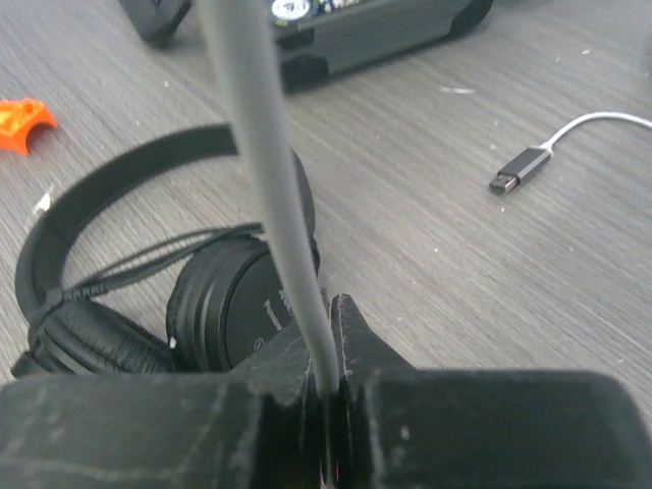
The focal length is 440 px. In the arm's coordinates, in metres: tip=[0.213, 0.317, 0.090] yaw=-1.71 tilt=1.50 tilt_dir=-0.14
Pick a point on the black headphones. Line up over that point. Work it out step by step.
Black headphones: pixel (229, 313)
Going straight down, the gripper lands at: (329, 381)
Error right in the image ≈ -0.038 m
Error up in the image ≈ 0.007 m
Image right, in the arm's axes = (cos(yaw), sin(yaw)) = (cos(-1.71), sin(-1.71)) = (-0.139, -0.990)
Image up, in the arm's axes = (-sin(yaw), cos(yaw)) = (0.990, -0.139)
Move = error right × image right + error up × image up = -0.038 × (-0.139, -0.990) + 0.007 × (0.990, -0.139) = (0.012, 0.037) m
Goal = tip + move = (0.213, 0.317) + (0.012, 0.037) = (0.225, 0.354) m
Distance to move = √(0.012² + 0.037²) = 0.039 m
Lined up before the move (within 0.02 m)? 0.039 ≥ 0.02, so no
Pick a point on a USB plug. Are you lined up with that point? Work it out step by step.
USB plug: pixel (524, 167)
Going straight down, the gripper lands at: (329, 381)
Error right in the image ≈ 0.120 m
Error up in the image ≈ 0.127 m
Image right, in the arm's axes = (cos(yaw), sin(yaw)) = (cos(-1.71), sin(-1.71)) = (-0.139, -0.990)
Image up, in the arm's axes = (-sin(yaw), cos(yaw)) = (0.990, -0.139)
Move = error right × image right + error up × image up = 0.120 × (-0.139, -0.990) + 0.127 × (0.990, -0.139) = (0.109, -0.136) m
Goal = tip + move = (0.213, 0.317) + (0.109, -0.136) = (0.322, 0.181) m
Distance to move = √(0.109² + (-0.136)²) = 0.174 m
Lined up (within 0.02 m)? 0.174 ≥ 0.02, so no
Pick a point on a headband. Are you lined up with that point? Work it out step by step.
Headband: pixel (203, 143)
Going straight down, the gripper lands at: (329, 381)
Error right in the image ≈ -0.079 m
Error up in the image ≈ 0.141 m
Image right, in the arm's axes = (cos(yaw), sin(yaw)) = (cos(-1.71), sin(-1.71)) = (-0.139, -0.990)
Image up, in the arm's axes = (-sin(yaw), cos(yaw)) = (0.990, -0.139)
Move = error right × image right + error up × image up = -0.079 × (-0.139, -0.990) + 0.141 × (0.990, -0.139) = (0.151, 0.059) m
Goal = tip + move = (0.213, 0.317) + (0.151, 0.059) = (0.364, 0.376) m
Distance to move = √(0.151² + 0.059²) = 0.162 m
Lined up (within 0.02 m)? 0.162 ≥ 0.02, so no
